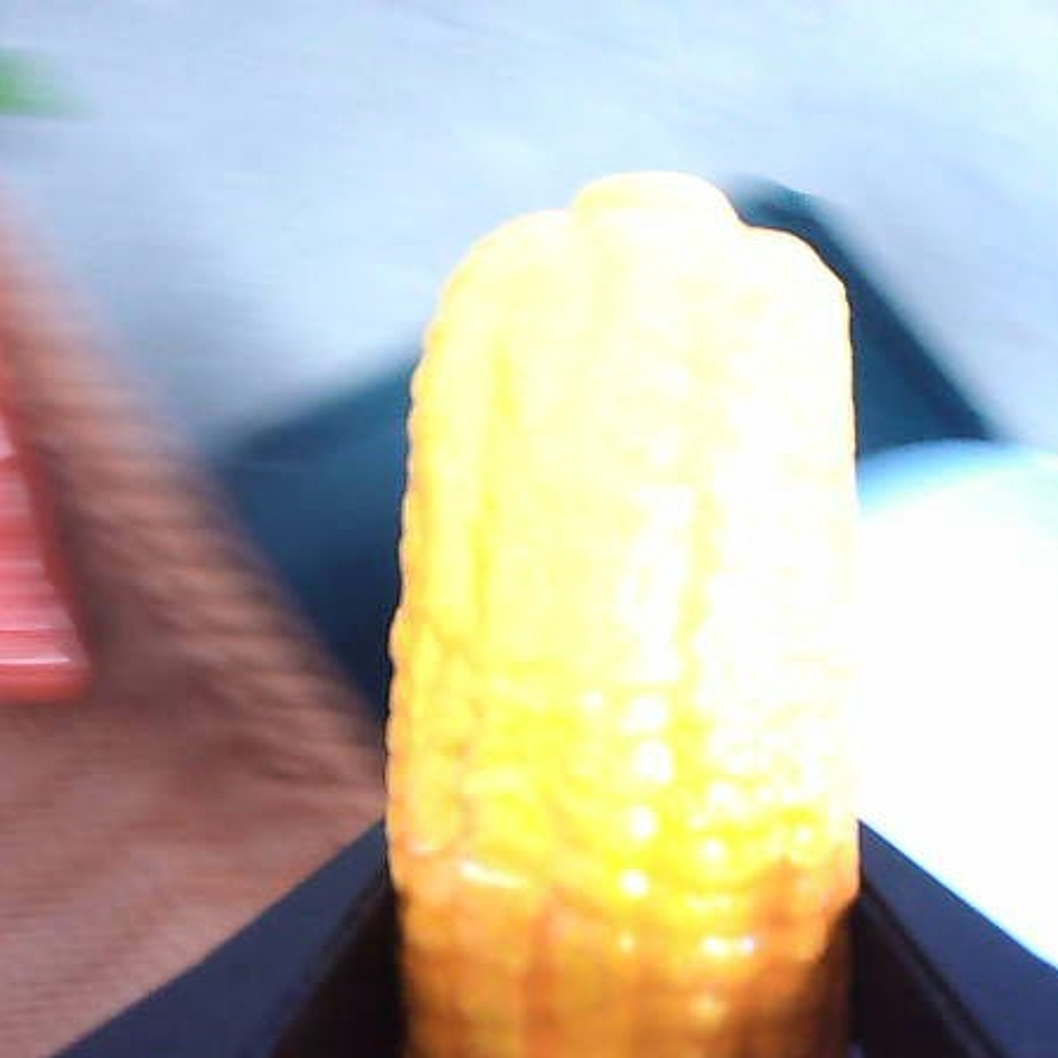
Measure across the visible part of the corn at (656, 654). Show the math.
Actual size: about 4.2 cm
Edge pixels: (390, 654), (848, 654)
Apparent size = 848 - 390 = 458 px
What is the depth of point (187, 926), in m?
0.283
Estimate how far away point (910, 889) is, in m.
0.097
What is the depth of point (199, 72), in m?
0.396
